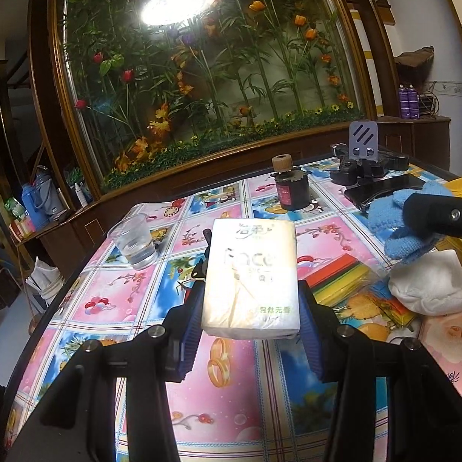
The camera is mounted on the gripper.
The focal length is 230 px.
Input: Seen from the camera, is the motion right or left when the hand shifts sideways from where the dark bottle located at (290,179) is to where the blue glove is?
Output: Right.
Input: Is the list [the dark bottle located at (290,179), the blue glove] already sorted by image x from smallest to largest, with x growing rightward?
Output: Yes.
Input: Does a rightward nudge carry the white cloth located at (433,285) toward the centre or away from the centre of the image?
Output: Away from the centre.
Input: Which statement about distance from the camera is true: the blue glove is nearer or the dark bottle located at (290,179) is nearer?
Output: The blue glove is nearer.
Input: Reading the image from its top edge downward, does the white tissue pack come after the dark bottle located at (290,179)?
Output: Yes.
